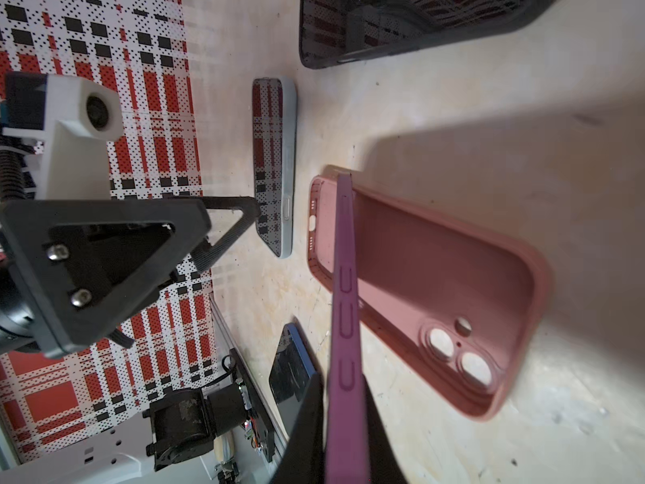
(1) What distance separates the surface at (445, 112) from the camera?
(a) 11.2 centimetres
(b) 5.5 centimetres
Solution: (a) 11.2 centimetres
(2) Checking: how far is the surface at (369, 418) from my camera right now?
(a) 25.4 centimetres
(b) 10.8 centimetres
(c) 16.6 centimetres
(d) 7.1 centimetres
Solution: (d) 7.1 centimetres
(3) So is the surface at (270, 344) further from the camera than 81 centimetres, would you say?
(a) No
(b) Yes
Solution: (a) No
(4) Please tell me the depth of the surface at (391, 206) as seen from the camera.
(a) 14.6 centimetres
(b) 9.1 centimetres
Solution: (a) 14.6 centimetres
